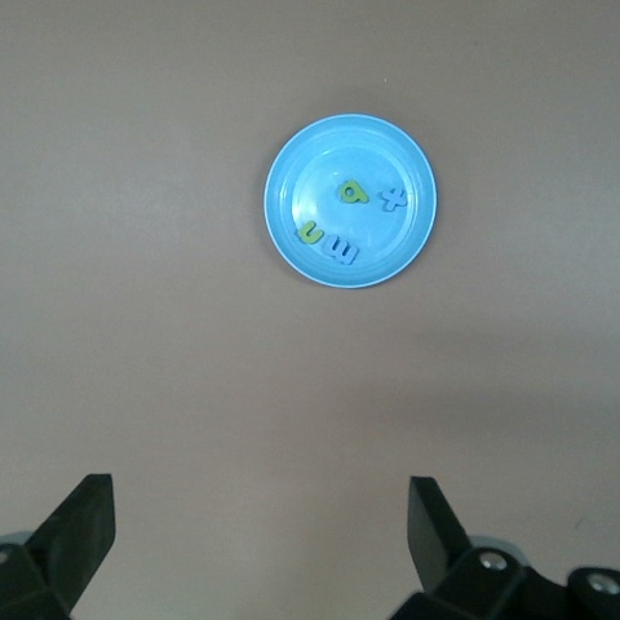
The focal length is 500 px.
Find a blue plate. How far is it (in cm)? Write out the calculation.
Location: (308, 168)
Endpoints: (288, 262), (411, 139)
Apparent size = sqrt((411 - 288)^2 + (262 - 139)^2) = 174 px
Actual size ≈ 20.1 cm
Distance from the camera = focal length * actual size / apparent size = 500 * 20.1 / 174 = 57.8 cm
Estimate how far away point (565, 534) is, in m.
0.635
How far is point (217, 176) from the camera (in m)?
0.615
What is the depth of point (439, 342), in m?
0.619
